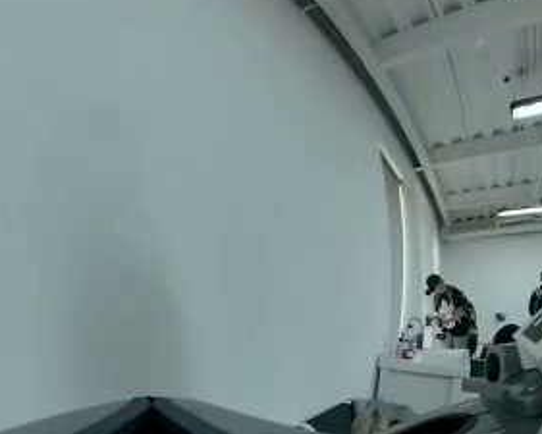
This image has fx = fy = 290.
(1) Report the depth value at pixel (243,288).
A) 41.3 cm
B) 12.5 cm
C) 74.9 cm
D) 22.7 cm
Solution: C
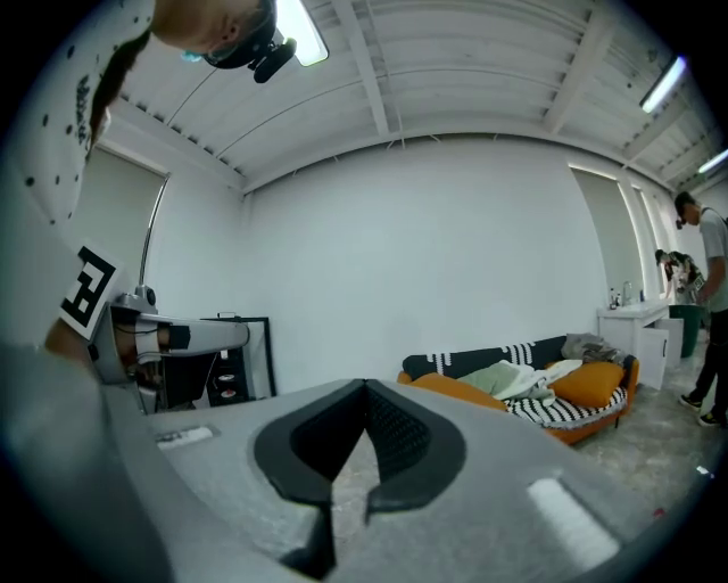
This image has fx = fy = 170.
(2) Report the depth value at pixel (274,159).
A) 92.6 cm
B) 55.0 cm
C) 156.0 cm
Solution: C
